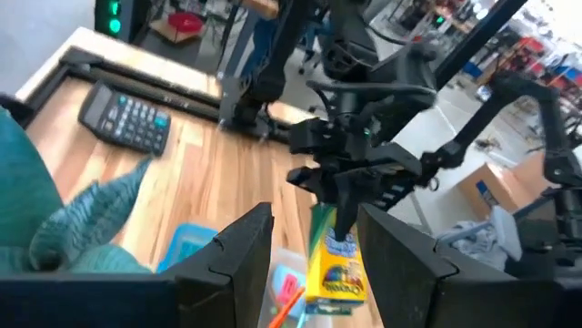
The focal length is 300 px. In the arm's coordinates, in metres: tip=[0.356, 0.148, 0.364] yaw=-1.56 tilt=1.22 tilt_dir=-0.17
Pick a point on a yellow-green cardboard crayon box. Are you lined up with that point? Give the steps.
Yellow-green cardboard crayon box: pixel (336, 267)
Where the gripper would land if it went straight down: below the image
Offset right in the image ≈ 0.140 m
Offset up in the image ≈ 0.108 m
Image right, in the arm's axes = (cos(yaw), sin(yaw)) = (cos(-1.56), sin(-1.56)) = (0.011, -1.000)
Image up, in the arm's axes = (-sin(yaw), cos(yaw)) = (1.000, 0.011)
Move = offset right · image right + offset up · image up = 0.140 · (0.011, -1.000) + 0.108 · (1.000, 0.011) = (0.110, -0.139) m
Goal = tip + move = (0.356, 0.148) + (0.110, -0.139) = (0.466, 0.009) m
Distance to move = √(0.110² + (-0.139)²) = 0.177 m
Lined up (within 0.02 m)? 0.177 ≥ 0.02, so no
